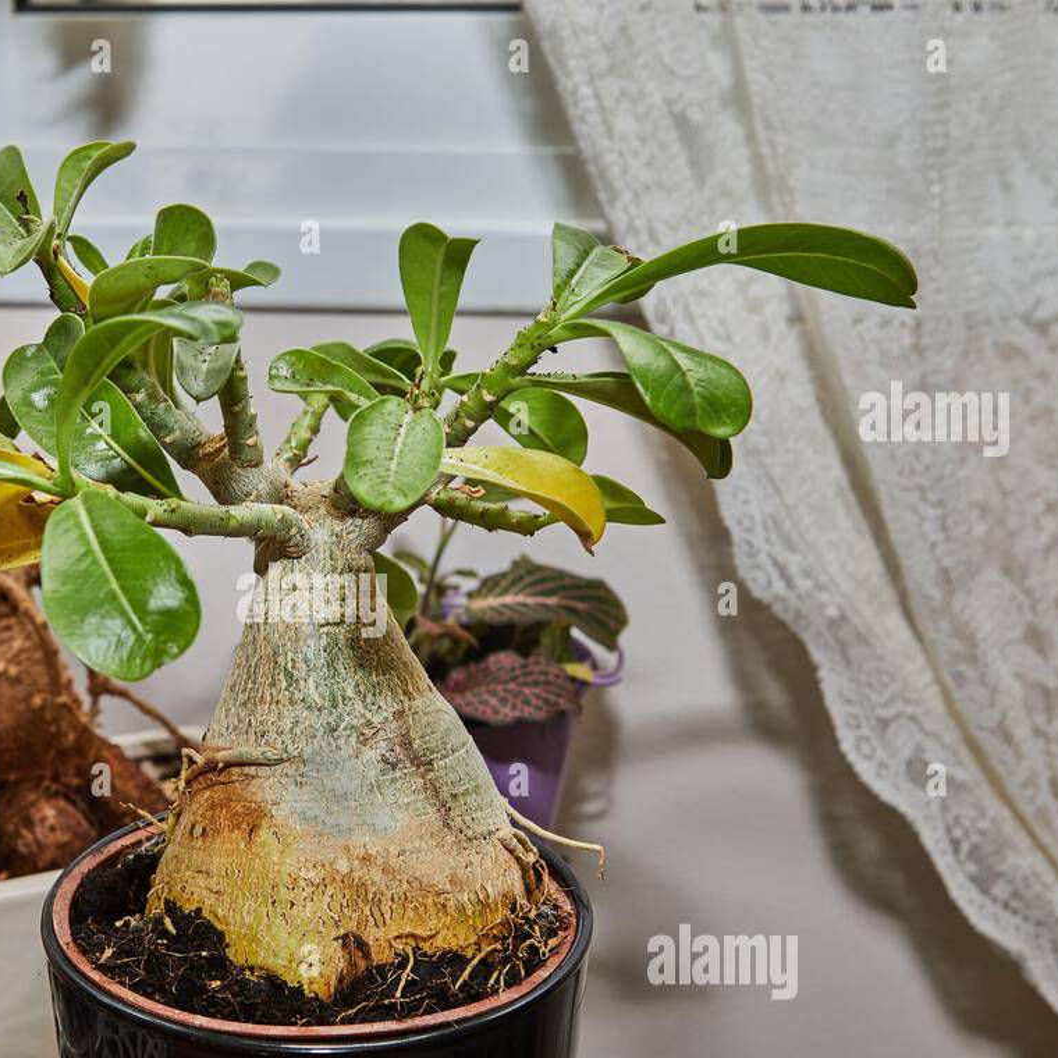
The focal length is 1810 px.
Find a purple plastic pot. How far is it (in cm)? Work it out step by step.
Location: (536, 748)
Edges: (506, 796), (614, 649)
Size in the image = √((614 - 506)² + (796 - 649)²) = 182 px
Physical size ≈ 6.2 cm
Distance = focal length × physical size / size in the image = 1810 × 6.2 / 182 = 61.7 cm
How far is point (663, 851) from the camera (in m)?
0.739
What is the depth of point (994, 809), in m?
0.659
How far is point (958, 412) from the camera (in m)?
0.649
